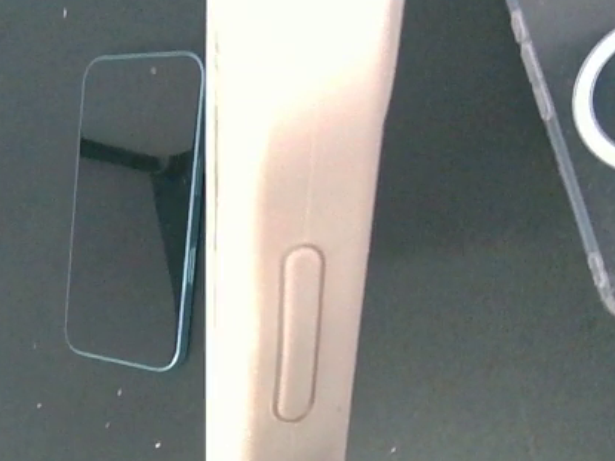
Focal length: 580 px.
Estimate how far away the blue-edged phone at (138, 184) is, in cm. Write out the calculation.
Physical size ≈ 14.7 cm
Edge pixels: (125, 364), (148, 54)
Apparent size = √((148 − 125)² + (364 − 54)²) = 311 px
Depth = focal length × physical size / apparent size = 580 × 14.7 / 311 = 27.4 cm
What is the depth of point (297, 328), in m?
0.052
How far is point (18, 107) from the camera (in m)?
0.313
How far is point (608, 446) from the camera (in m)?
0.207
